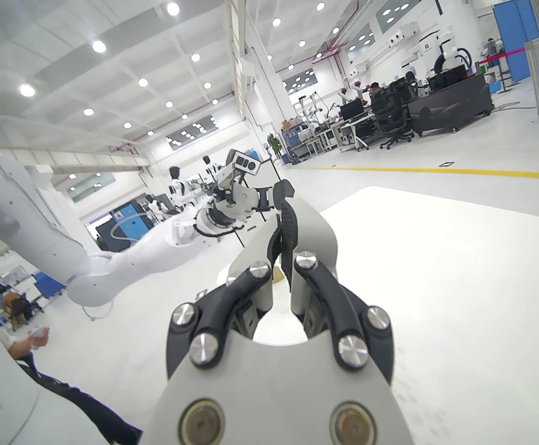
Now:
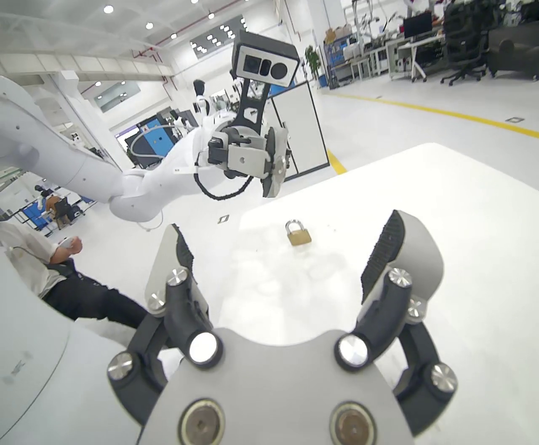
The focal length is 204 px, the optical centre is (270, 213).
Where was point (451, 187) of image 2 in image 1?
[392, 214]
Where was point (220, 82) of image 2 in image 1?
[194, 168]
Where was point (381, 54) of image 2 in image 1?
[329, 134]
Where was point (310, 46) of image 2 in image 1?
[270, 134]
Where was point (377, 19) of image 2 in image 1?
[320, 109]
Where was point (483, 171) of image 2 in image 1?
[414, 198]
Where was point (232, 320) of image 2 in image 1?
hidden
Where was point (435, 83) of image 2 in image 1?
[376, 149]
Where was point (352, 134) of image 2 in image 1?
[317, 197]
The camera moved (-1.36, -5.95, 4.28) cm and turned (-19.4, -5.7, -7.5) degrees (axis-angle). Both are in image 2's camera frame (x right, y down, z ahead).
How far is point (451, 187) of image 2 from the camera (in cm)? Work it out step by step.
Same point in image 1: (392, 214)
Lens distortion: too large to triangulate
Estimated depth ≈ 38.8 cm
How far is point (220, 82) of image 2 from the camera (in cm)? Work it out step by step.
Same point in image 1: (194, 168)
Lens distortion: small
With the camera's turn undone = (194, 168) rotated by (19.4, 5.7, 7.5) degrees = (219, 79)
Parallax in y = 79 - 82 = -3 px, too small to triangulate
Estimated depth ≈ 586.0 cm
